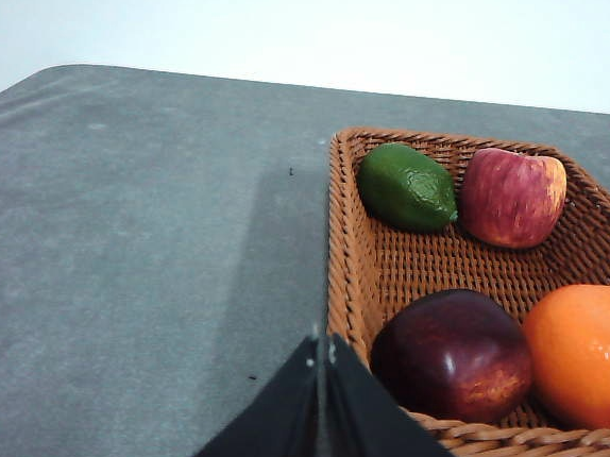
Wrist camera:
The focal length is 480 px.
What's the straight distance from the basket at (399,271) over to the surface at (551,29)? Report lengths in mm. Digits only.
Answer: 515
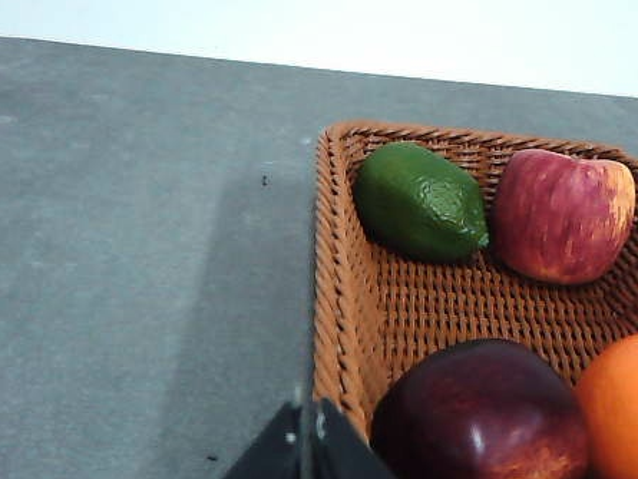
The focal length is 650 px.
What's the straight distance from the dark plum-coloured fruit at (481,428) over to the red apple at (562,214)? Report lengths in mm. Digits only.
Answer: 167
